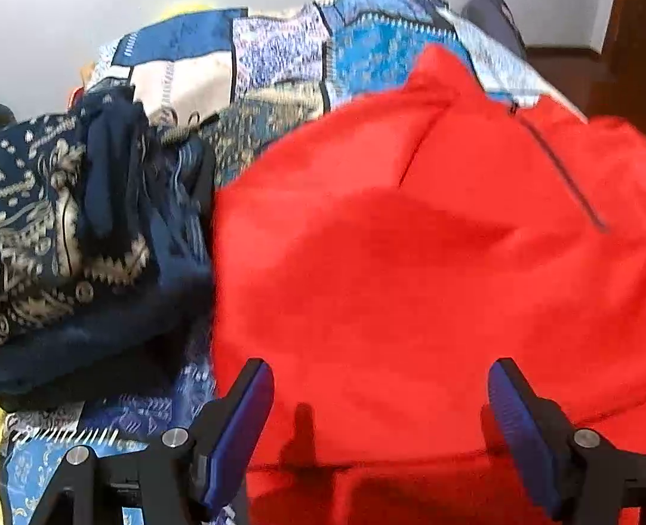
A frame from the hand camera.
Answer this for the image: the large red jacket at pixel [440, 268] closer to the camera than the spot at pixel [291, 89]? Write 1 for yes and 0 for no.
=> 1
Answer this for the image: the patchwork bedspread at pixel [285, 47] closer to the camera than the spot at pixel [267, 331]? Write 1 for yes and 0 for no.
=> 0
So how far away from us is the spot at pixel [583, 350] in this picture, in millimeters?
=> About 151 mm
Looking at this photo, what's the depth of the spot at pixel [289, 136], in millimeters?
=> About 284 mm
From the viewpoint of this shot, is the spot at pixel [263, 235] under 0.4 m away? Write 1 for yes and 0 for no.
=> 1
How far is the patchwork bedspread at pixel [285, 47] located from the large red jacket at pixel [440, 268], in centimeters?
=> About 47.9 cm
